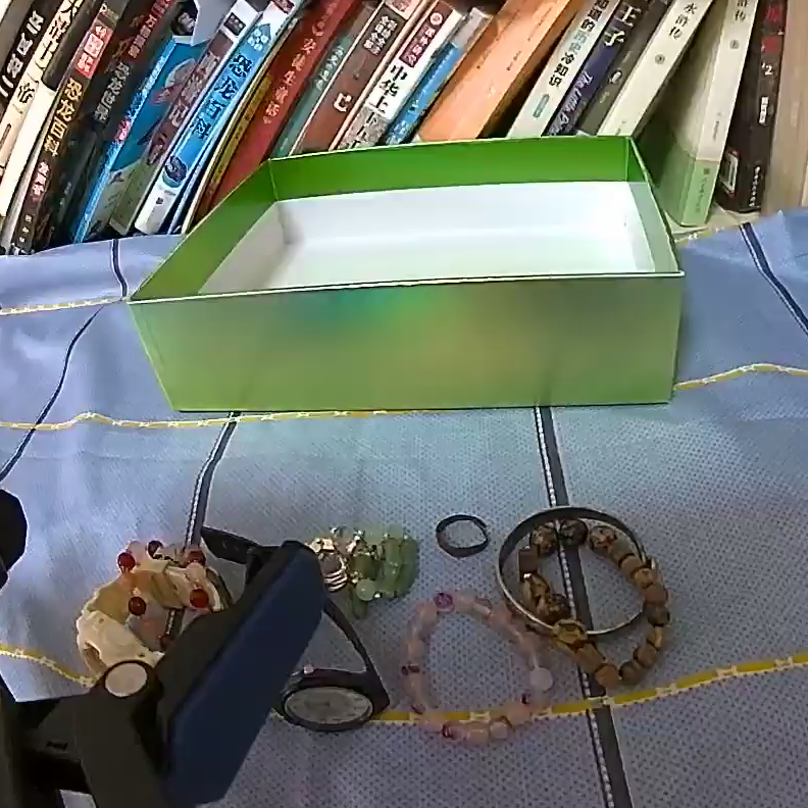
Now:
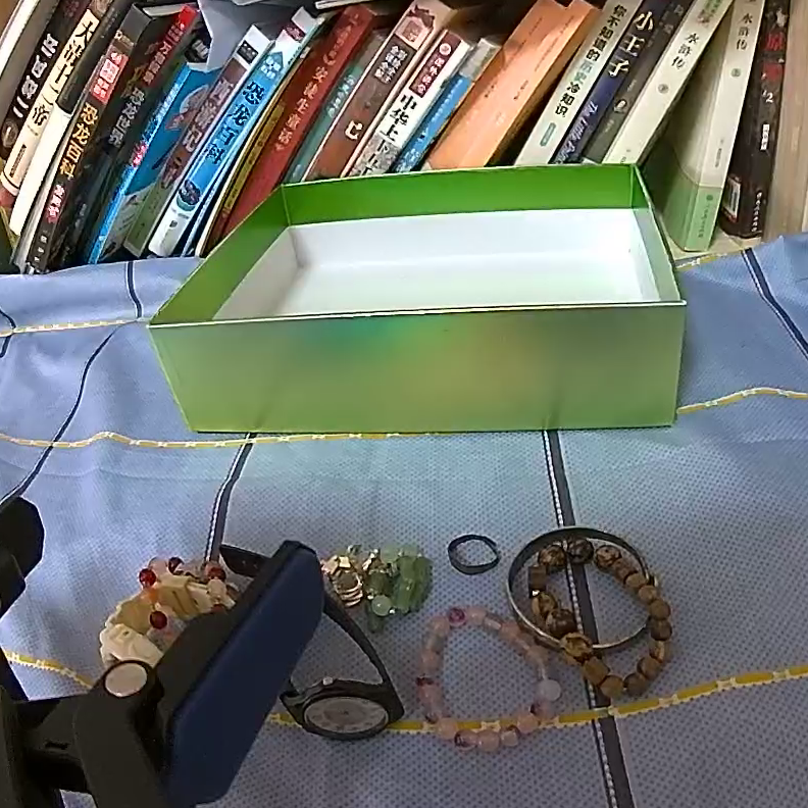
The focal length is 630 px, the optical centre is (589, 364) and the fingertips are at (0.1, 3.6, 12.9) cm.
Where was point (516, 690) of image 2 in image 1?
[506, 679]
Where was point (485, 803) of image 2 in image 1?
[474, 799]
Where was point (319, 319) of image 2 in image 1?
[304, 292]
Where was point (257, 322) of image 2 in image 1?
[241, 296]
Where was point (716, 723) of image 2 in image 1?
[716, 715]
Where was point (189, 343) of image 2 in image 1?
[171, 319]
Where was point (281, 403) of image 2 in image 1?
[265, 381]
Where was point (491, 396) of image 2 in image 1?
[481, 371]
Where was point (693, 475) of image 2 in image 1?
[690, 454]
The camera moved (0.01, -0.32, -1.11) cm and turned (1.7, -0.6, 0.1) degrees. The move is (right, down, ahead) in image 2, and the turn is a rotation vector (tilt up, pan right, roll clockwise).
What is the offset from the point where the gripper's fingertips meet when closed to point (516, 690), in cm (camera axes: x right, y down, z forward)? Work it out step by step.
Match in image 1: (506, 679)
Lens distortion: too large to triangulate
Depth by eye: about 20.2 cm
Right of the camera: about -2.6 cm
Down from the camera: about 11.6 cm
Offset = (right, down, depth) - fingertips = (-2.6, 11.6, 20.2) - (0.1, 3.6, 12.9) = (-2.7, 8.0, 7.3) cm
Between the fingers? no
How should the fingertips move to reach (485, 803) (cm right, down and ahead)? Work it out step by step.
Match in image 1: (474, 799)
Lens distortion: too large to triangulate
Depth by eye: about 16.4 cm
Right of the camera: about -3.3 cm
Down from the camera: about 14.1 cm
Offset = (right, down, depth) - fingertips = (-3.3, 14.1, 16.4) - (0.1, 3.6, 12.9) = (-3.4, 10.5, 3.5) cm
Between the fingers? no
